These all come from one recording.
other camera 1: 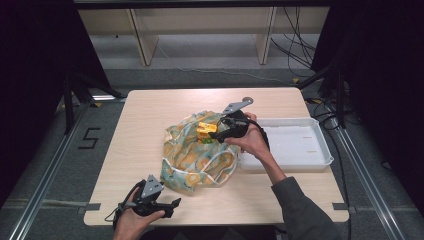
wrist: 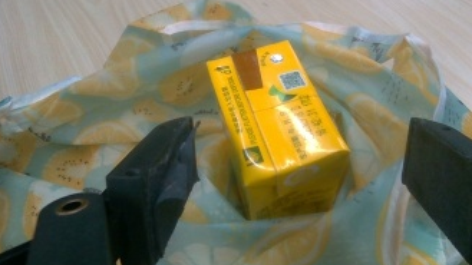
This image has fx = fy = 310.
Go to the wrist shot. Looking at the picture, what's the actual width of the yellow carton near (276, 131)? 1.6 in
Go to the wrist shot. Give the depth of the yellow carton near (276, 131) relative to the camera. 4.8 in
